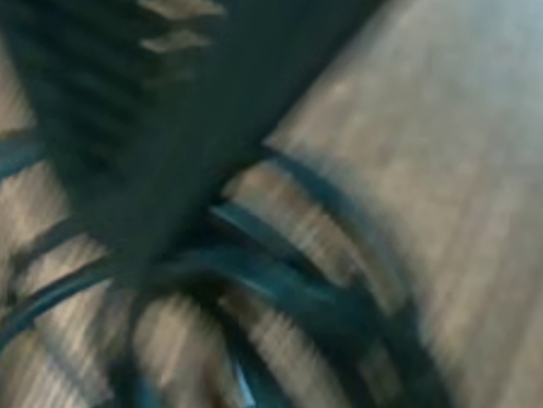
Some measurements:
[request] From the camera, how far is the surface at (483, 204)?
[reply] roughly 7.7 inches
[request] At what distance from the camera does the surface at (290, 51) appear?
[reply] roughly 2.7 inches
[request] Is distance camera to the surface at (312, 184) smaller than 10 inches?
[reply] yep
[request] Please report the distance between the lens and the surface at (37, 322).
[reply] roughly 8.2 inches
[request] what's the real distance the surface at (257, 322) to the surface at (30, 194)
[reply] roughly 2.8 inches
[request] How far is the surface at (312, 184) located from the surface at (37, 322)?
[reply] roughly 3.2 inches
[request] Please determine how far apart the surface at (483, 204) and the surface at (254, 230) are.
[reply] roughly 2.3 inches
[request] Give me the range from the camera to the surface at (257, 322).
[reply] roughly 7.9 inches
